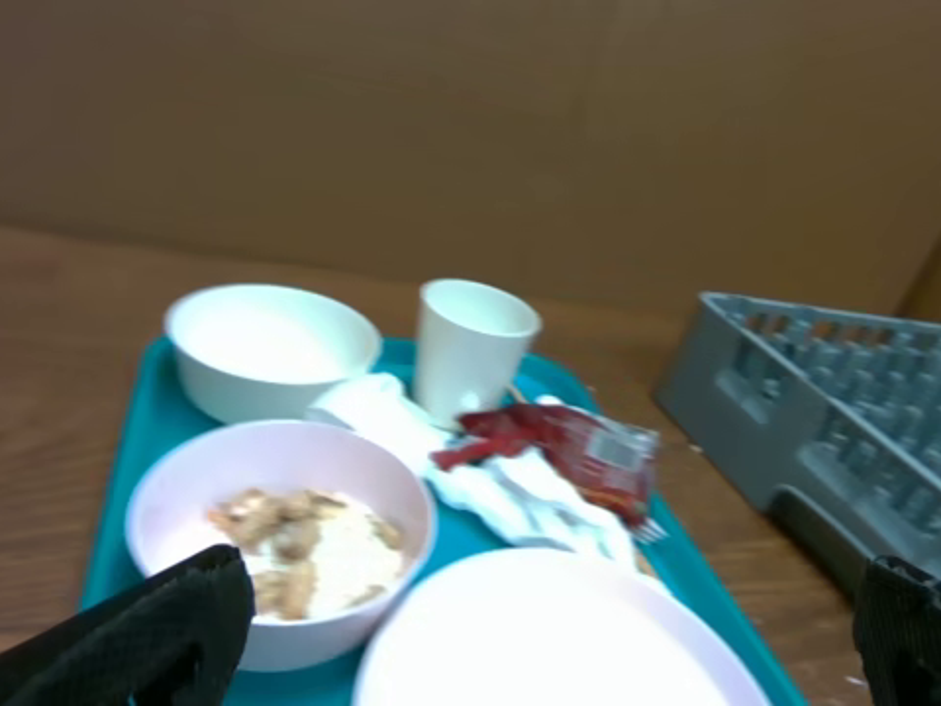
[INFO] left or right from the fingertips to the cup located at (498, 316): left
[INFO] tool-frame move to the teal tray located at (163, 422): left by 216mm, down by 116mm, forward by 227mm
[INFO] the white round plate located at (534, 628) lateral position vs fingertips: left by 9mm
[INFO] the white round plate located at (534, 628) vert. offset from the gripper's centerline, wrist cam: down by 185mm
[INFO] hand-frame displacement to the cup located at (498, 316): left by 38mm, down by 99mm, forward by 338mm
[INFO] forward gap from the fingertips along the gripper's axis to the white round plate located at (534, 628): 150mm
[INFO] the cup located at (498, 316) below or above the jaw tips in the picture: above
